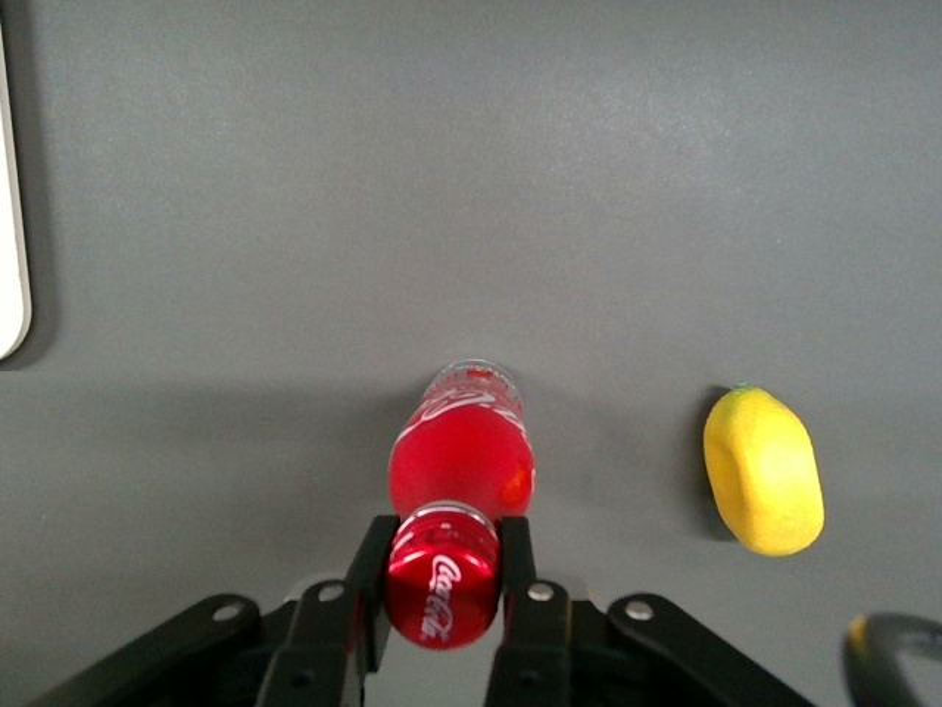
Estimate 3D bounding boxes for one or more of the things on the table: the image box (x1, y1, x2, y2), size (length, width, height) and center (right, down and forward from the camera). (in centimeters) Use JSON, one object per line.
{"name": "yellow mango", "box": [704, 384, 824, 557], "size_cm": [7.8, 4.1, 4.9], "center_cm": [14.5, 5.7, 28.9]}

